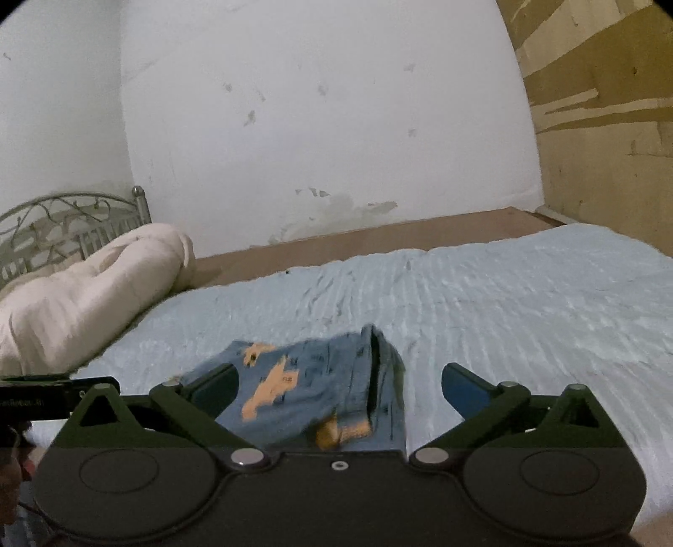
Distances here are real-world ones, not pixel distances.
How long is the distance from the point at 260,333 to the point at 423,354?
27.3 centimetres

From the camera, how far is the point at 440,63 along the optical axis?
1.15m

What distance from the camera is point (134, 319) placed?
727 mm

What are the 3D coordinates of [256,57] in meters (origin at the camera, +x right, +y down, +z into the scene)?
(-0.448, -1.208, 1.297)

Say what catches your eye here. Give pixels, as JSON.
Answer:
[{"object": "pants", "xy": [303, 379]}]

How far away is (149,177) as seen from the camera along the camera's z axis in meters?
1.68

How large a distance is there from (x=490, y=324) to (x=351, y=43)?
4.893 feet

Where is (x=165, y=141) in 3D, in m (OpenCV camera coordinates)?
(-1.080, -0.896, 1.568)

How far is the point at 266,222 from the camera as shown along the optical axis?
1.64 meters

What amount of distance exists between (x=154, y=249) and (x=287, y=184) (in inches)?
32.60

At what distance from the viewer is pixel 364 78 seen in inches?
49.49

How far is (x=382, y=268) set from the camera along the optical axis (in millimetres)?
617

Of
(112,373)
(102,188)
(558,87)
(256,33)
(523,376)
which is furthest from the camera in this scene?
(102,188)

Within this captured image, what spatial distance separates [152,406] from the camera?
0.08 m

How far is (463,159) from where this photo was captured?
1302 mm

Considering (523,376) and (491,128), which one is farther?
(491,128)

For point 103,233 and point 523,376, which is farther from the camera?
point 103,233

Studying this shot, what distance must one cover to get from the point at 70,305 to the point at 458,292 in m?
0.79
